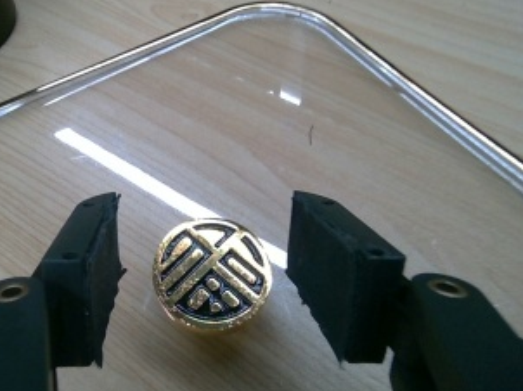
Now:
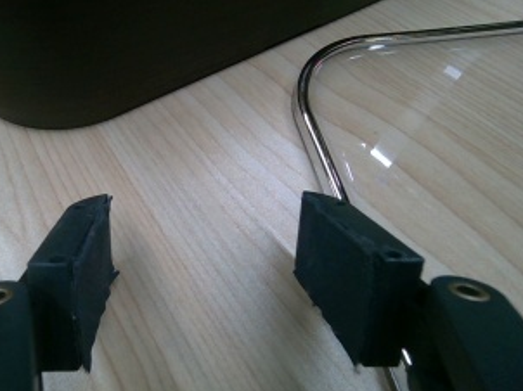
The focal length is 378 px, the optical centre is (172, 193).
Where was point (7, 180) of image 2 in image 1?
out of view
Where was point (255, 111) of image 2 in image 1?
out of view
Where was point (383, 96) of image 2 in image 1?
out of view
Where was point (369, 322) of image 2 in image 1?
on the gripper
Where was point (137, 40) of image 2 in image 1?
out of view
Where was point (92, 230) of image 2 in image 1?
on the gripper
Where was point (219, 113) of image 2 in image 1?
out of view
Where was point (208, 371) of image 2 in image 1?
out of view
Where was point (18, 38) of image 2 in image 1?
out of view
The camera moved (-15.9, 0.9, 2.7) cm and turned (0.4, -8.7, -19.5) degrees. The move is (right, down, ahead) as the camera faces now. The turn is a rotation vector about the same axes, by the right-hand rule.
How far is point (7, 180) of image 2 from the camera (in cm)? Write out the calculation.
Same point in image 1: out of view, so can't triangulate
Depth ≈ 12.4 cm
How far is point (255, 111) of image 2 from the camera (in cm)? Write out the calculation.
Same point in image 1: out of view, so can't triangulate
Depth ≈ 13.8 cm
